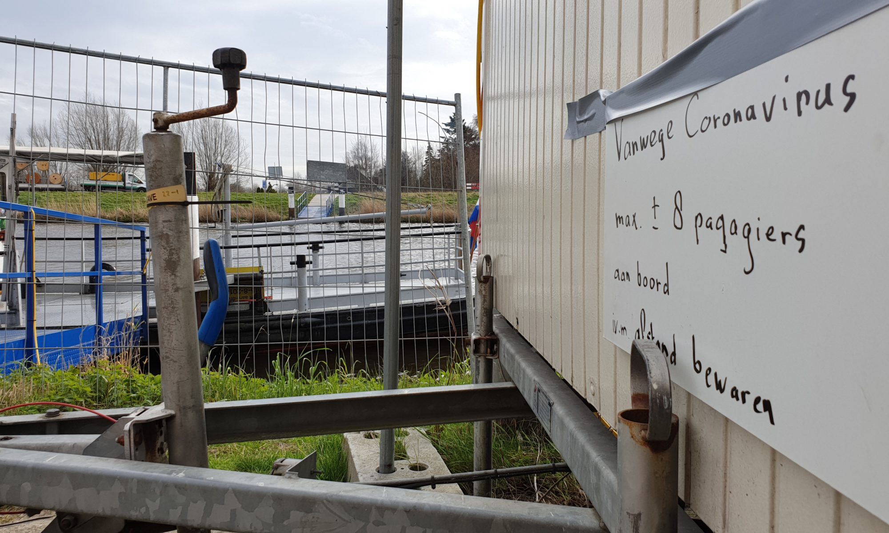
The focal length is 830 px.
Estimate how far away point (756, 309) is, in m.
0.833
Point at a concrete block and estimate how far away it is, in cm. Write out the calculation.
Pixel: (403, 467)
Edge pixels: (343, 449), (450, 471)
Apparent size = √((450 - 343)² + (471 - 449)²) = 109 px
True size ≈ 29.1 cm
Distance from the camera = focal length · true size / apparent size = 830 · 29.1 / 109 = 221.6 cm
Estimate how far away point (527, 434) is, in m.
2.453
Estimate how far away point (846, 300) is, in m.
0.755
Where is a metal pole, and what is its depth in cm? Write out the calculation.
Pixel: (174, 299)
Edge pixels: (161, 131), (190, 464)
Apparent size = √((190 - 161)² + (464 - 131)²) = 334 px
True size ≈ 51.8 cm
Distance from the camera = focal length · true size / apparent size = 830 · 51.8 / 334 = 128.7 cm
